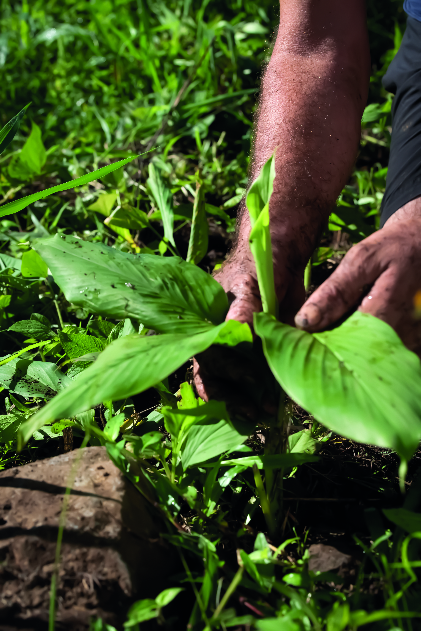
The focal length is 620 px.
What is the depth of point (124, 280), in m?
0.548
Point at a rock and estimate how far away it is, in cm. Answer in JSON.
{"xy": [326, 558], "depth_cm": 51.5}
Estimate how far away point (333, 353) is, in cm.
47.8
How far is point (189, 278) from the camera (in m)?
0.560
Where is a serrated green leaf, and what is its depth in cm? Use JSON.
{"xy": [79, 343], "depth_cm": 67.2}
